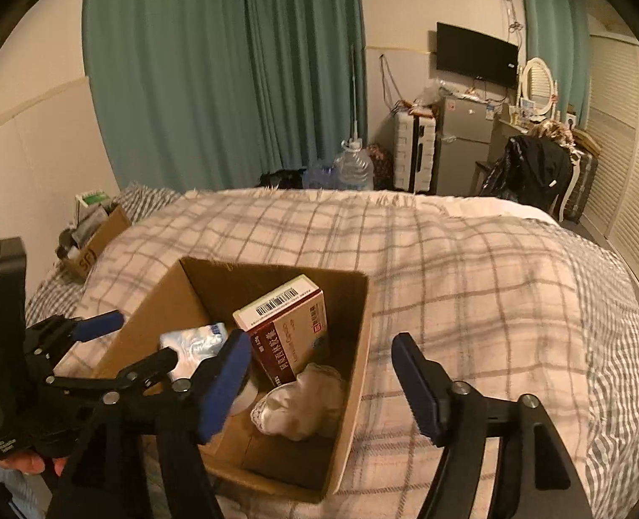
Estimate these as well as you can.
Input: How far apart are pixel (161,184) and pixel (426,76) in real space, point to point?
Output: I get 7 ft.
Input: Depth check: which is nearer the camera, pixel (514,210) or pixel (431,145)?
Output: It's pixel (514,210).
Input: Give me the range from the camera to pixel (426,76).
Output: Depth: 5 ft.
Input: How far is pixel (387,108) from me, looking through this camera?
Output: The camera is 6 ft from pixel (387,108).
